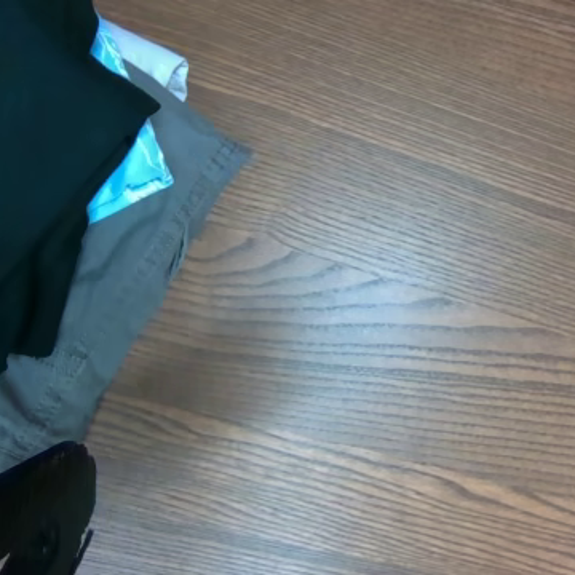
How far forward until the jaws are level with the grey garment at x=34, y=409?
139 millimeters
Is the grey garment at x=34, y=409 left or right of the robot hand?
Left
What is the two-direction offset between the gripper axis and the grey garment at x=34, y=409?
Left: 159 millimeters and down: 100 millimeters
